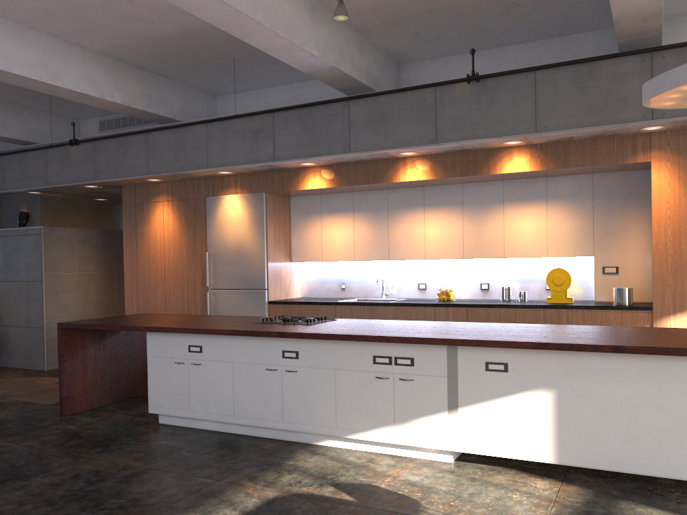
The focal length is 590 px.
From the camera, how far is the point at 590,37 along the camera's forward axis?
6.42 metres

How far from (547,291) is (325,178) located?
9.71ft

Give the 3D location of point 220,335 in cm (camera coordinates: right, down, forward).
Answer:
(-133, 58, 533)

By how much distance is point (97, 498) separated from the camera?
391 centimetres

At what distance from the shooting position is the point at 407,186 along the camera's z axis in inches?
286

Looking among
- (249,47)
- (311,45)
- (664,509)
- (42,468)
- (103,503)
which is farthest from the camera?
(249,47)

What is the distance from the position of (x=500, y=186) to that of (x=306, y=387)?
3.41m

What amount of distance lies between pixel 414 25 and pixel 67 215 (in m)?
6.36

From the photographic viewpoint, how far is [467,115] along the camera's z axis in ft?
19.5

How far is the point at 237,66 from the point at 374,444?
4964 mm

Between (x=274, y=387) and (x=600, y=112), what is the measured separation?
3819 millimetres

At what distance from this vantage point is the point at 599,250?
6.42 m

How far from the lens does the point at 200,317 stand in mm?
6385

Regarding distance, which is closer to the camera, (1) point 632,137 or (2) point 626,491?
(2) point 626,491

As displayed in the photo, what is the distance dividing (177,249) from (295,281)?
5.65ft

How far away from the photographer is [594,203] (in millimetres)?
6431

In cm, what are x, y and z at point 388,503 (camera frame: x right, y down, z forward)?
(13, 147, 374)

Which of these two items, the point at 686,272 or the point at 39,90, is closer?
the point at 686,272

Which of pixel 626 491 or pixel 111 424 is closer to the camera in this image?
pixel 626 491

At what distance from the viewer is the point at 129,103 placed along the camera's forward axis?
23.7ft

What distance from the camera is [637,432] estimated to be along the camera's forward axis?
12.7 ft

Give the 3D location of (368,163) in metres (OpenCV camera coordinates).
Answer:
(0.00, -1.25, 6.99)

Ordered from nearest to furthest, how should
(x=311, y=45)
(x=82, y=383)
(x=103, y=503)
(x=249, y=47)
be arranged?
1. (x=103, y=503)
2. (x=311, y=45)
3. (x=82, y=383)
4. (x=249, y=47)
